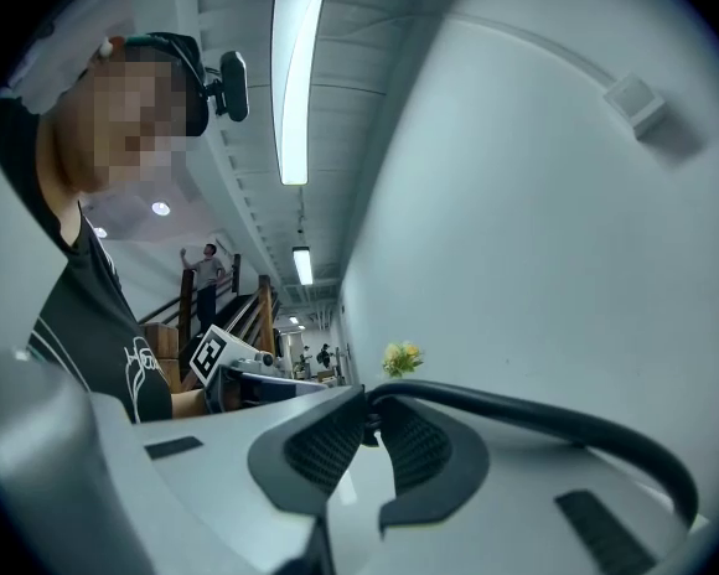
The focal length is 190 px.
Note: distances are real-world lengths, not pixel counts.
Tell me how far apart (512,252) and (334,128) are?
1493mm

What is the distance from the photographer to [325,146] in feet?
4.37

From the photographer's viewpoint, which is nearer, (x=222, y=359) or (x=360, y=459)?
(x=222, y=359)

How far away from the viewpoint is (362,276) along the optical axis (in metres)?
1.92

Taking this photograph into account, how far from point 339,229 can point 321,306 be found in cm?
199.8

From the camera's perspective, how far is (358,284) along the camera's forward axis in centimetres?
212.1

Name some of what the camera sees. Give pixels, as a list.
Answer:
- black cord (529, 412)

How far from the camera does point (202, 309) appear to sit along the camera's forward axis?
2.89 m

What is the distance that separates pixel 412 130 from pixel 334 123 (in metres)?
0.74

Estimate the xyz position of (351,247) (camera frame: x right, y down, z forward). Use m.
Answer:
(-0.101, -0.498, 2.289)

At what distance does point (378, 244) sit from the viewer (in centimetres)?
136.8

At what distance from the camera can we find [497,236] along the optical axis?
1.416 ft

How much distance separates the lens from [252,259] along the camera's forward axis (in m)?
2.39

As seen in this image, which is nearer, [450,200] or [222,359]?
[222,359]

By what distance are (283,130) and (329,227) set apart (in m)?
1.55

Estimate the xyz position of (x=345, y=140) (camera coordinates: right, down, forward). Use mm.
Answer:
(-129, -1186, 1303)

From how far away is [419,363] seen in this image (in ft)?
1.90

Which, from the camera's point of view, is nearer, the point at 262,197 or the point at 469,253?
the point at 469,253
